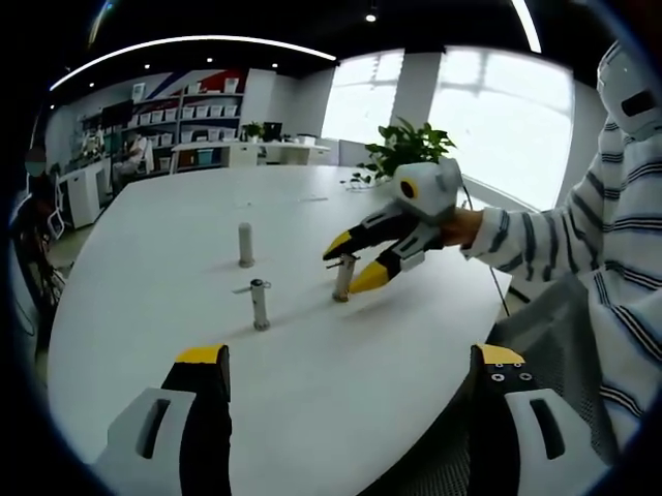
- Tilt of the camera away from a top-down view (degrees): 61°
